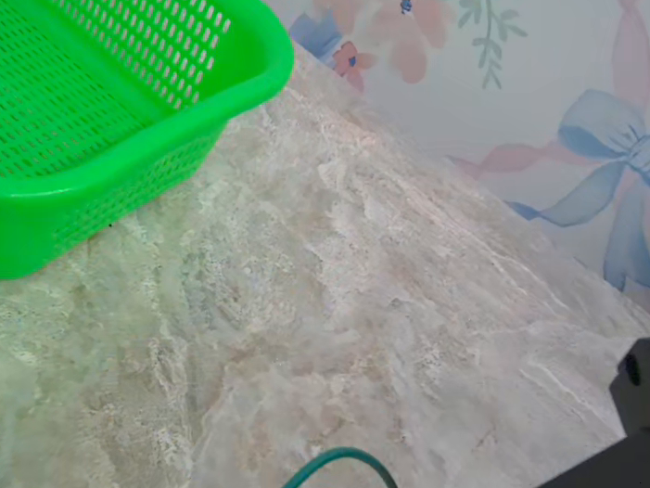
The z-distance from the camera to the spot at pixel (577, 365) is 488 mm.
From the viewpoint of this photo, the spot at pixel (255, 30) is 414 mm away.
The depth at the spot at pixel (501, 35) is 601 mm.
A string stretched from the spot at pixel (17, 59) to the spot at pixel (243, 122) would measure 174 mm.
The depth of the spot at pixel (17, 59) is 438 mm.
The estimated depth of the spot at pixel (243, 122) from the camera is 506 mm.
